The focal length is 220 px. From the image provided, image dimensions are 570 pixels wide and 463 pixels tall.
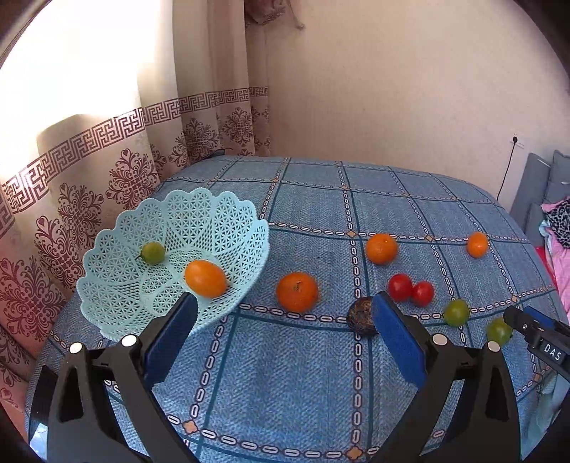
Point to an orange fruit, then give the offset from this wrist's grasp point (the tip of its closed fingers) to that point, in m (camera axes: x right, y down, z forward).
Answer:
[206,278], offset (-0.071, 0.007, 0.063)

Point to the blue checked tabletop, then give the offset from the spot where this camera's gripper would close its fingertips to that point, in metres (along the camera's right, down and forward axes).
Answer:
(392, 199), offset (0.199, -0.097, 0.230)

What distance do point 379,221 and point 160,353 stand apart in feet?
1.035

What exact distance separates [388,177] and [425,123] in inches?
30.50

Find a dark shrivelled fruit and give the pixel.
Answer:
(362, 315)

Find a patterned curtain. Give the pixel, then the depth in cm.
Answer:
[118, 167], 31.9 cm

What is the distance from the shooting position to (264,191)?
0.371 m

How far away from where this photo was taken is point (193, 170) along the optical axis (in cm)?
45.8

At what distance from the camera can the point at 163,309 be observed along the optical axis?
0.195 metres

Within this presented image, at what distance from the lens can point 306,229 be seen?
29.9cm

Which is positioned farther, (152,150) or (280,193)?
(152,150)

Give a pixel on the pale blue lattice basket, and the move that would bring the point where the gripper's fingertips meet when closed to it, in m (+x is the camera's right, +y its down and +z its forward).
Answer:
(228, 234), offset (-0.066, -0.033, 0.134)

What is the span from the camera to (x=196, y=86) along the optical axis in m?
0.466

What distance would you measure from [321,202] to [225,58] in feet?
1.990

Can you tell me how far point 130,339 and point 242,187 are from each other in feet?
1.127

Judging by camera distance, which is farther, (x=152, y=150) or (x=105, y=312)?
(x=152, y=150)

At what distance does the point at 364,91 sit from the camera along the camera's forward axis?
2.767ft

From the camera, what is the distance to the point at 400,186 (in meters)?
0.406

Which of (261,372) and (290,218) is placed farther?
(290,218)

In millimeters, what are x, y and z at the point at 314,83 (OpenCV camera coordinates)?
(154, -727, 874)

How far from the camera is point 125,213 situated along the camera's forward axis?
0.239 meters

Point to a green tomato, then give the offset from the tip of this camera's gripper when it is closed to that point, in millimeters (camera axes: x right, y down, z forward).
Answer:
(153, 252), offset (-156, -11, 103)

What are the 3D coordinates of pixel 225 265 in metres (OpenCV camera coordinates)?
(-0.065, 0.037, 0.245)
